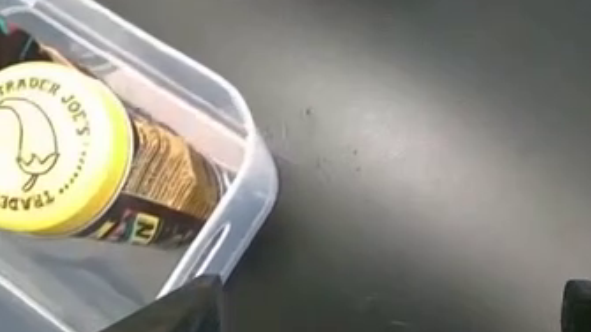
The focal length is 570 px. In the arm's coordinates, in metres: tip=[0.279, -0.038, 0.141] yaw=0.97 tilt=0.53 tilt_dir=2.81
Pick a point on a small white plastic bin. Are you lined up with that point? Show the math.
Small white plastic bin: at (7, 294)
Going straight down, the gripper lands at: (417, 296)
Gap right in the image: about -0.191 m
Gap up in the image: about 0.000 m
Image right, in the arm's axes = (cos(yaw), sin(yaw)) = (cos(0.97), sin(0.97)) = (0.565, 0.825)
Image up, in the arm's axes = (-sin(yaw), cos(yaw)) = (-0.825, 0.565)
Move = gap right * image right + gap up * image up = -0.191 * (0.565, 0.825) + 0.000 * (-0.825, 0.565) = (-0.108, -0.158) m
New position = tip + move = (0.279, -0.038) + (-0.108, -0.158) = (0.171, -0.196) m
Distance to move = sqrt((-0.108)^2 + (-0.158)^2) = 0.191 m
Lined up (within 0.02 m)? 0.191 >= 0.02, so no
